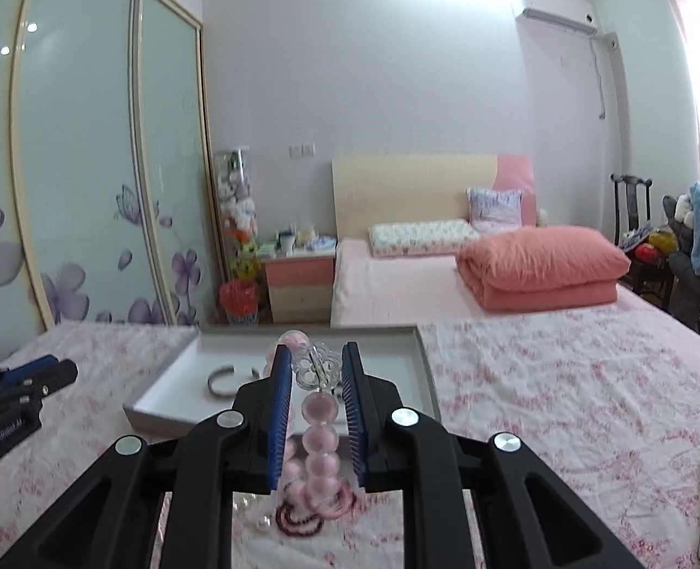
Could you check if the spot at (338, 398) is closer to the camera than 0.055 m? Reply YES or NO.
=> NO.
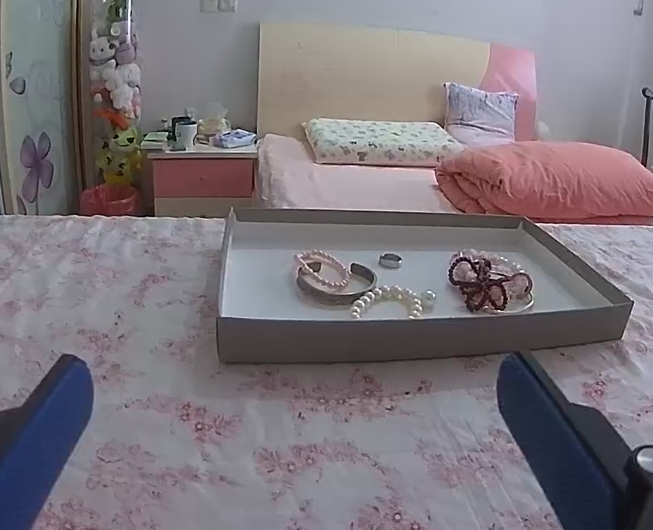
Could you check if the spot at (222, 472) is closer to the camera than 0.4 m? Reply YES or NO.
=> YES.
